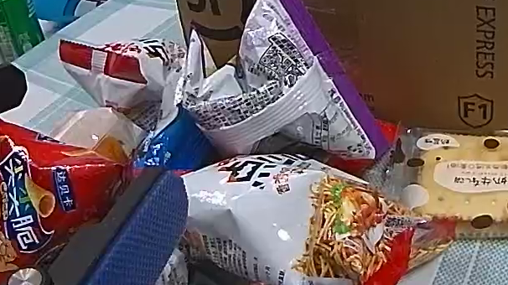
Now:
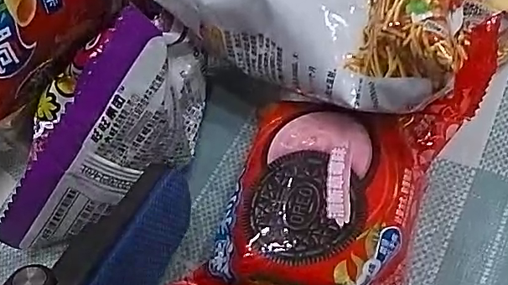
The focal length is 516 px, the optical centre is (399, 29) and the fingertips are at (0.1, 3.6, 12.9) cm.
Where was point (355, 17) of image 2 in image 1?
[299, 231]
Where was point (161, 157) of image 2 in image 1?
out of view
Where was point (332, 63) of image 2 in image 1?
[282, 265]
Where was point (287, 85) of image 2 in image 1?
[250, 278]
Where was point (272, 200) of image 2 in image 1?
out of view
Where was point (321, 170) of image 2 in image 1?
out of view
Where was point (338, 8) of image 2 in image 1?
[286, 225]
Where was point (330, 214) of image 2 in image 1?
out of view
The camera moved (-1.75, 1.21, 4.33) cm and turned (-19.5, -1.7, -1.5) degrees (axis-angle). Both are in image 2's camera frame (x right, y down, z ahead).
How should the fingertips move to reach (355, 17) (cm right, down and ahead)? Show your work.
Same point in image 1: (299, 231)
Lens distortion: too large to triangulate
Depth by eye ≈ 12.7 cm
Right of the camera = (x − centre x) × depth ÷ focal length = (355 − 399) × 12.7 ÷ 516 = -1.1 cm
Down from the camera = (y − centre y) × depth ÷ focal length = (17 − 29) × 12.7 ÷ 516 = -0.3 cm
From the fingertips = (right, down, depth) − fingertips = (-1.1, -0.3, 12.7) − (0.1, 3.6, 12.9) = (-1.2, -3.9, -0.2) cm
Between the fingers? no
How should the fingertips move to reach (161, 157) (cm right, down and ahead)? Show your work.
Same point in image 1: out of view, so can't triangulate
Depth by eye ≈ 13.2 cm
Right of the camera ≈ -6.8 cm
Down from the camera ≈ 3.6 cm
From the fingertips = (right, down, depth) − fingertips = (-6.8, 3.6, 13.2) − (0.1, 3.6, 12.9) = (-6.9, 0.0, 0.3) cm
Between the fingers? no
